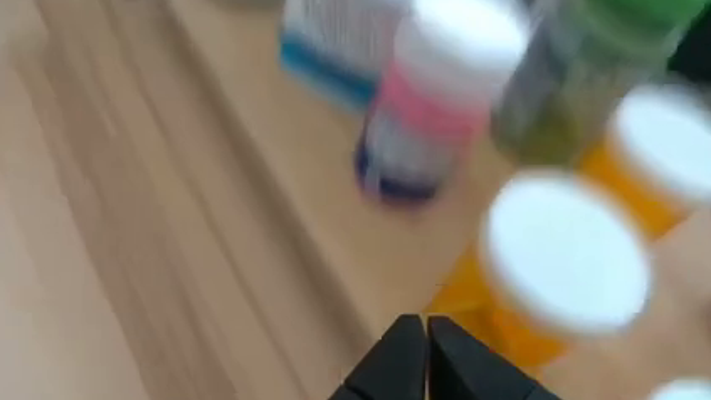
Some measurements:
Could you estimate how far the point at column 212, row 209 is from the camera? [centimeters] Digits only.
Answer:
25
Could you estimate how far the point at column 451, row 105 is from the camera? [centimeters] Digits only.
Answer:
17
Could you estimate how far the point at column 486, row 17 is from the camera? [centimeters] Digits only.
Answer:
17
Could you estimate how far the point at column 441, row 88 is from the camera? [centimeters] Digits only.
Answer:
16
